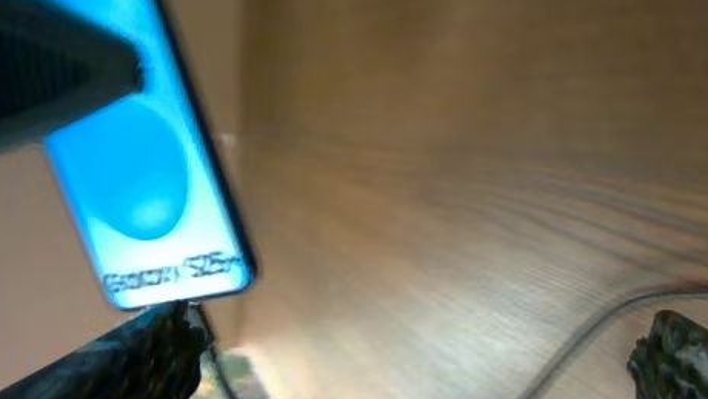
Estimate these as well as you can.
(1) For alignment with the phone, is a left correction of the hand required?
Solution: Yes
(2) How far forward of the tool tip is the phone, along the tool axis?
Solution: 9.2 centimetres
